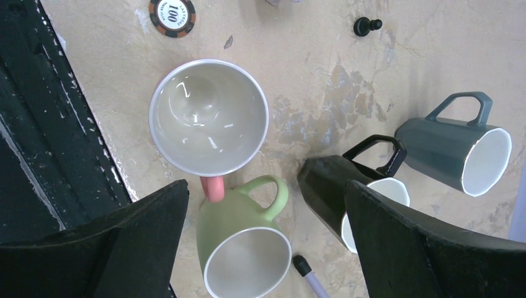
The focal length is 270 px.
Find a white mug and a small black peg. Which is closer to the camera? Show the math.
White mug: pixel (209, 107), depth ≈ 27.6 cm
Small black peg: pixel (366, 25), depth ≈ 30.6 cm
Compare the depths: 27.6 < 30.6
Closer to the camera: white mug
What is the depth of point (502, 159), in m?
0.32
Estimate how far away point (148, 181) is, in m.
0.28
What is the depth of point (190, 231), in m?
0.32
